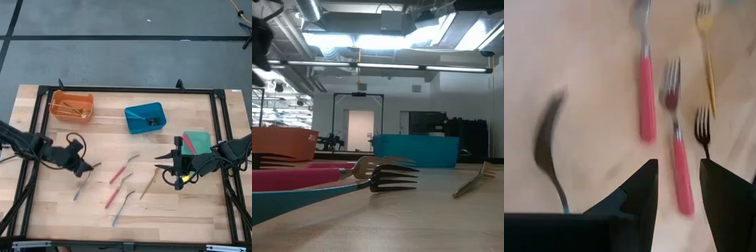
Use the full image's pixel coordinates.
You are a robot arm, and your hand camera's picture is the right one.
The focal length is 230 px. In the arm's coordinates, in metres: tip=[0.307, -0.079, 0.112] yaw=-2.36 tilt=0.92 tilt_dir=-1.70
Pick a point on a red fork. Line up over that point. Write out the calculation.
Red fork: at (677, 157)
Going straight down, the gripper lands at: (569, 167)
Offset right in the image ≈ 0.126 m
Offset up in the image ≈ 0.010 m
Image right, in the arm's axes = (cos(yaw), sin(yaw)) = (cos(-2.36), sin(-2.36)) = (-0.710, -0.704)
Image up, in the arm's axes = (-sin(yaw), cos(yaw)) = (0.704, -0.710)
Move = offset right × image right + offset up × image up = 0.126 × (-0.710, -0.704) + 0.010 × (0.704, -0.710) = (-0.082, -0.096) m
New position = tip + move = (0.307, -0.079) + (-0.082, -0.096) = (0.225, -0.175) m
Distance to move = √((-0.082)² + (-0.096)²) = 0.126 m
Lined up already (within 0.02 m)? 0.126 ≥ 0.02, so no
